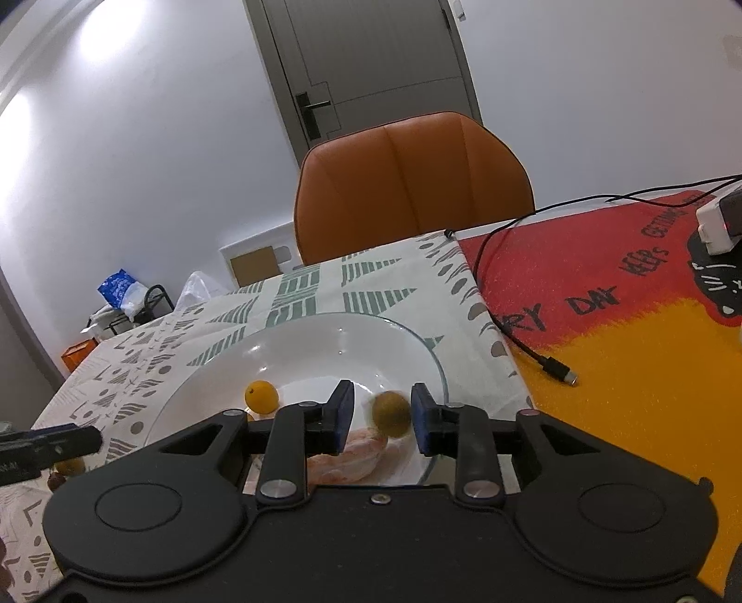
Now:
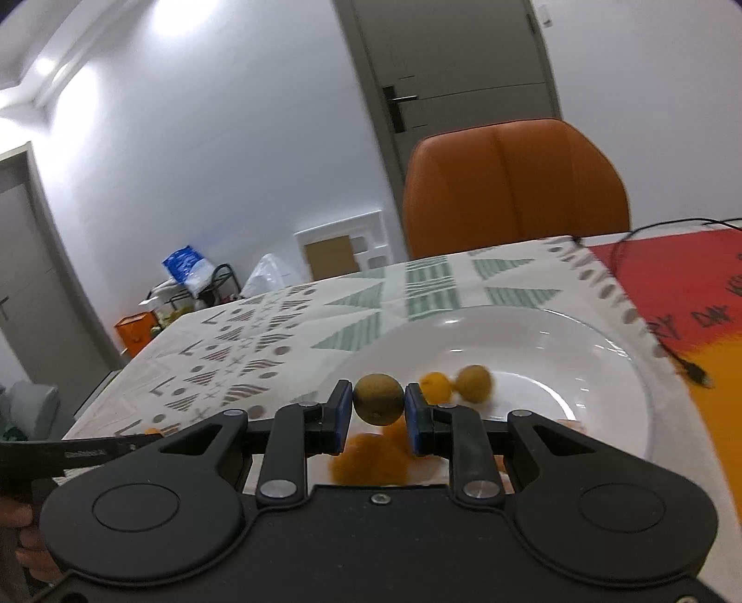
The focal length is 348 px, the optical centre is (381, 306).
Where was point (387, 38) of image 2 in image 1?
[300, 46]
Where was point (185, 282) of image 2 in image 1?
[121, 307]
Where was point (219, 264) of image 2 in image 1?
[151, 285]
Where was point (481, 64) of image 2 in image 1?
[394, 64]
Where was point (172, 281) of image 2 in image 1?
[108, 306]
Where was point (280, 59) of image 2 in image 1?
[198, 75]
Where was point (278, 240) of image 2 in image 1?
[205, 257]
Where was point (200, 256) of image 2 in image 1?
[132, 279]
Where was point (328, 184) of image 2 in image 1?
[248, 197]
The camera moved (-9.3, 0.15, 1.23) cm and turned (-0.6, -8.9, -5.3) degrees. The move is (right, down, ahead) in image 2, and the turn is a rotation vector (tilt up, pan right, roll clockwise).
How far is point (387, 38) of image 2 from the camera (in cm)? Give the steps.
Same point in image 1: (300, 46)
Lens distortion: too large to triangulate
Depth by eye ≈ 122.5 cm
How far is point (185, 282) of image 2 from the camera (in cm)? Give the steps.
Same point in image 1: (121, 307)
Lens distortion: too large to triangulate
Depth by eye ≈ 171.9 cm
